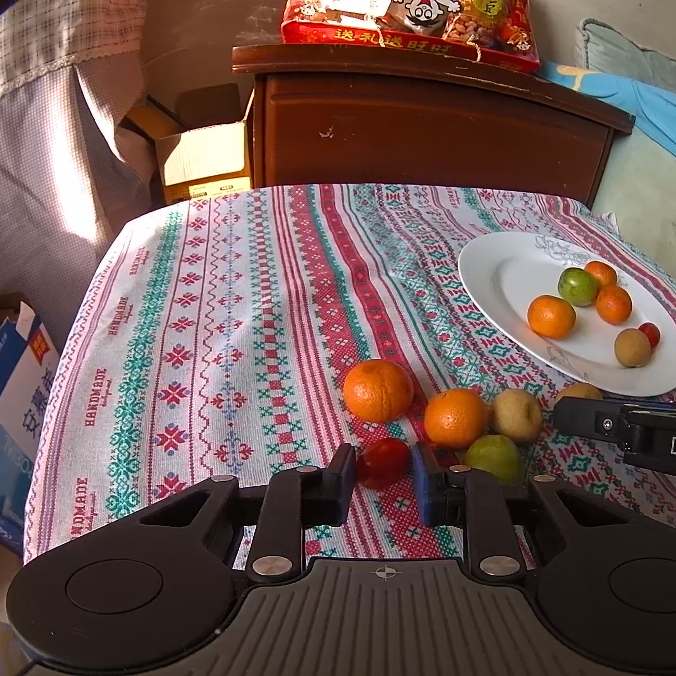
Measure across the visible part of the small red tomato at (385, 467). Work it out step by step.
Actual size ≈ 2.0 cm
Endpoints: (372, 443), (393, 483)
Size in the image = √((393 − 372)² + (483 − 443)²) = 45 px
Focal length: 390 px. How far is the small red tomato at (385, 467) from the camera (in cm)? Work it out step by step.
Distance = focal length × actual size ÷ size in the image = 390 × 2.0 ÷ 45 = 17.3 cm
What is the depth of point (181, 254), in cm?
28.2
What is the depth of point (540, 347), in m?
0.225
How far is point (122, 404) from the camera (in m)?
0.172
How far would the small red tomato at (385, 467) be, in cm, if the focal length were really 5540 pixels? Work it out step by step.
Distance = focal length × actual size ÷ size in the image = 5540 × 2.0 ÷ 45 = 246.2 cm
